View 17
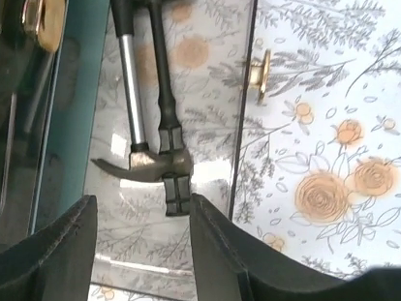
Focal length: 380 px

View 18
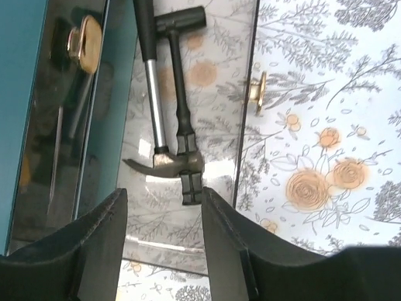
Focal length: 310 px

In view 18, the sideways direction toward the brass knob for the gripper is left.
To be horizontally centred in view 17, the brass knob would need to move right.
